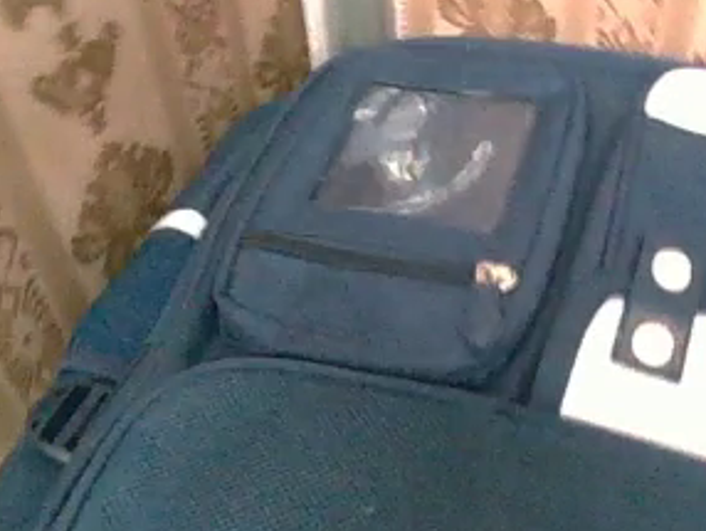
**Is it the point at <302, 450> or the point at <80, 107> that's closer to the camera? Reply in plain English.**
the point at <302, 450>

**How far away from the viewer does the point at <334, 482> sit? Reply in plain English.**
Roughly 11.5 inches from the viewpoint.

**What's the distance from my viewpoint to the point at <573, 201>? Reply in plain English.**
Roughly 14.6 inches.

**Is the point at <507, 82> in excess of 7.8 inches from the lens? Return a boolean.**
true

**Length of the straight line joining the point at <240, 497> and the point at <361, 203>? Reply in plain English.**
5.3 inches

**For my depth test, please say which of the point at <361, 203> and the point at <240, 497> is the farther object. Reply in plain English.**
The point at <361, 203>.

